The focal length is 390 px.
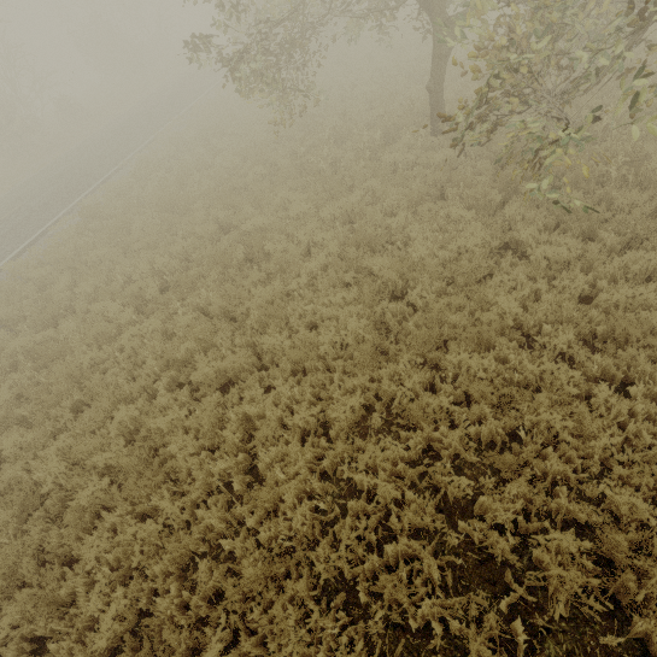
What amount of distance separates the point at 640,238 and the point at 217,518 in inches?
322

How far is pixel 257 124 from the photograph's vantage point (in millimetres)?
15977

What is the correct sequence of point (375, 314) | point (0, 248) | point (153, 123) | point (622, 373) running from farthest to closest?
point (153, 123) → point (0, 248) → point (375, 314) → point (622, 373)

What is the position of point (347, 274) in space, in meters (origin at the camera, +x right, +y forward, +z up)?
(0.38, 7.67, 1.10)

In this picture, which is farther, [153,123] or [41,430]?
[153,123]

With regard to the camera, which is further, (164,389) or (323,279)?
(323,279)

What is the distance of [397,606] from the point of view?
430 centimetres

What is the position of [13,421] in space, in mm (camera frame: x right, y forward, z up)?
(-6246, 7701, -1828)

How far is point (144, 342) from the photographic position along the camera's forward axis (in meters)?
8.20

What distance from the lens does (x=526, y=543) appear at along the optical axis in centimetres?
440

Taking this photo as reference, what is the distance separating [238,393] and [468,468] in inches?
152

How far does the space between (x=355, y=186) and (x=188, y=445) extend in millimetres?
7719

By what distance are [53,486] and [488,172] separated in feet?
34.8

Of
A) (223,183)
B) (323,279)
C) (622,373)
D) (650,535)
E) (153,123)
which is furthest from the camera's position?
(153,123)

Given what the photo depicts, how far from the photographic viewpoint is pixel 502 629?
3.99 m

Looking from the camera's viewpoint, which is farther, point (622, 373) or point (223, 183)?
point (223, 183)

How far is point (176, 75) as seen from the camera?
3231 centimetres

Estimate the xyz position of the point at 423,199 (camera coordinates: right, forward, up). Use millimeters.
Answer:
(2290, 9163, 3117)

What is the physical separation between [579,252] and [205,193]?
11061mm

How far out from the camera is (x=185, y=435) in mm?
6134

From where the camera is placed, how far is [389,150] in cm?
1053

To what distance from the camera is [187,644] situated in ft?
14.5
